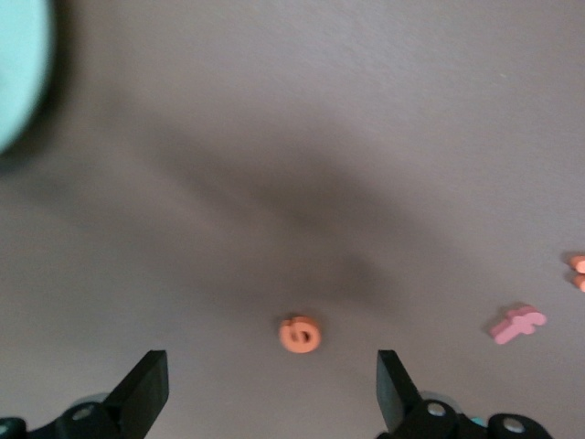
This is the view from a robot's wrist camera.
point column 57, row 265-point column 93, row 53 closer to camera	point column 93, row 53
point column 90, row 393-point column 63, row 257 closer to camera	point column 63, row 257
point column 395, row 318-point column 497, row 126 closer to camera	point column 497, row 126
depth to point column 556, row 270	22.1 centimetres
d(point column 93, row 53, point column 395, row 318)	24.4 centimetres
